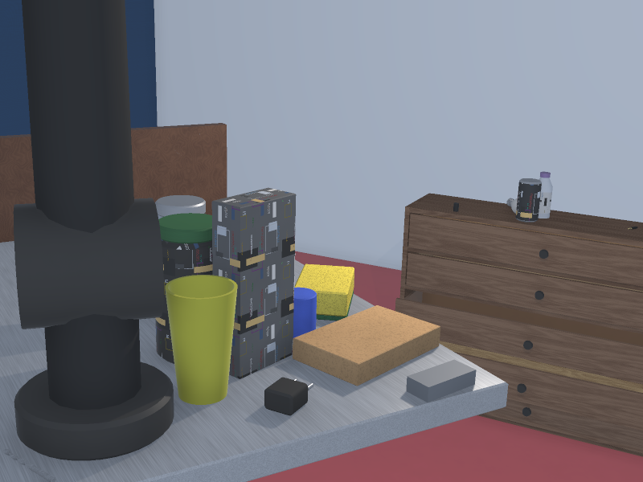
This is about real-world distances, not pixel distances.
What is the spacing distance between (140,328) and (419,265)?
5.807 ft

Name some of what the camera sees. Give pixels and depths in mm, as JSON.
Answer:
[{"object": "sponge", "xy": [329, 289], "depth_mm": 1049}, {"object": "block", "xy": [440, 381], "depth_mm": 860}, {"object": "box", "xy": [257, 274], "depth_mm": 875}, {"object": "cup", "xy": [202, 335], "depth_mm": 804}]

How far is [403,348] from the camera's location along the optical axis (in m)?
0.930

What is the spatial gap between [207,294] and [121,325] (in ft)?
0.435

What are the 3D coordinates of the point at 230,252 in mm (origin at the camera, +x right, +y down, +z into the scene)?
(-92, 12, 857)

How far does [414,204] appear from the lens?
8.919ft

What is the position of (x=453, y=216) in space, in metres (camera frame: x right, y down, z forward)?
(0.406, -0.075, 2.621)

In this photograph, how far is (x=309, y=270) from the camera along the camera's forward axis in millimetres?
1118

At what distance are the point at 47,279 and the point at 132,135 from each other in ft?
2.388

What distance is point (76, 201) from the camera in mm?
698

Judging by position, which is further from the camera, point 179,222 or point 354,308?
point 354,308

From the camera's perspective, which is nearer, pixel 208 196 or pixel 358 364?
pixel 358 364

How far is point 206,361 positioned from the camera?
816 mm

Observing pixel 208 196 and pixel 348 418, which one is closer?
pixel 348 418

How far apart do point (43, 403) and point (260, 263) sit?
0.824 feet

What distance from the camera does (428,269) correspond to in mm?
2690

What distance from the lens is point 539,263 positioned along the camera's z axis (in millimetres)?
2521

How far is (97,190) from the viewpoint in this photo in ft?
2.302
